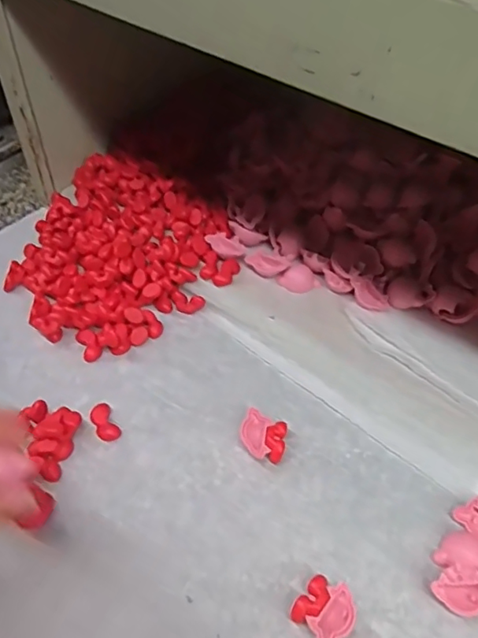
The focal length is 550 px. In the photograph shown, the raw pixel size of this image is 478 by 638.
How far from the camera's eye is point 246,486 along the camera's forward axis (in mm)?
388

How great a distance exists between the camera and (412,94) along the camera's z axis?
0.855 feet

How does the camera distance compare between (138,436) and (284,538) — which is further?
(138,436)

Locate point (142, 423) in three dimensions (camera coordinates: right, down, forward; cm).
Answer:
(-7.3, 8.0, 41.8)

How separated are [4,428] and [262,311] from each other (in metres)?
0.248

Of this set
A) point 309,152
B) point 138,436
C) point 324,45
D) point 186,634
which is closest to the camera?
point 324,45

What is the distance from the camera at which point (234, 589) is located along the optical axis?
34.2 cm

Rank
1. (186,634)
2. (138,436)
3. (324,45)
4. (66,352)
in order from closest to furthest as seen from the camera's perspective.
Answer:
1. (324,45)
2. (186,634)
3. (138,436)
4. (66,352)

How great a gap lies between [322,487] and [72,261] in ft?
0.965

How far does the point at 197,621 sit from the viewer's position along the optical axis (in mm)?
331

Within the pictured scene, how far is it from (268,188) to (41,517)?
357mm

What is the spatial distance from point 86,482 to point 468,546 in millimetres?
261

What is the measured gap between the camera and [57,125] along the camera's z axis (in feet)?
1.699

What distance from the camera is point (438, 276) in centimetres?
47.7

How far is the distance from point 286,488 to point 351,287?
0.182 m

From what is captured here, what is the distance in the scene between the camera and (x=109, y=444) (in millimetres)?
403

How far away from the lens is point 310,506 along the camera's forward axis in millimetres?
380

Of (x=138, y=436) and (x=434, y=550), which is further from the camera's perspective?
(x=138, y=436)

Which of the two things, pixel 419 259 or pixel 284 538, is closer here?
pixel 284 538

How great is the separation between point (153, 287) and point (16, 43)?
0.731 feet

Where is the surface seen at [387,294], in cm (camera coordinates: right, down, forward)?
(12.8, -2.1, 47.6)

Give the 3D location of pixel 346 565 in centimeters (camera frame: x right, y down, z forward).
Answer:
(7.0, 16.0, 35.5)

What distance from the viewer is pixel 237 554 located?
35.6cm
